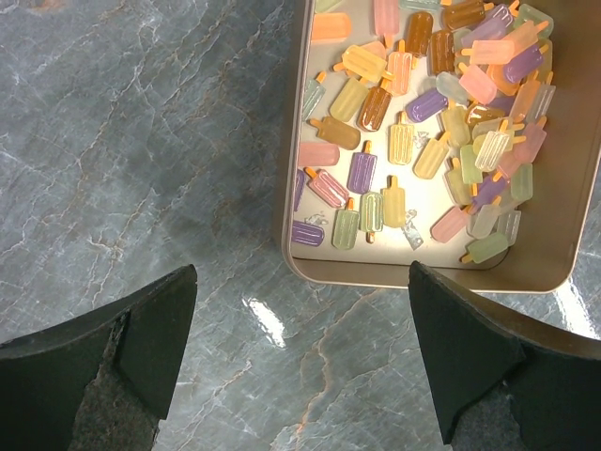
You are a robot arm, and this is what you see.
Which way is the tan tray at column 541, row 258 from the fingertips, left or right, and how far?
Around 16.4 centimetres right.
If the gripper moves 10 centimetres in the direction it points, is it still short of the tan tray, or not? (Y/N)
N.
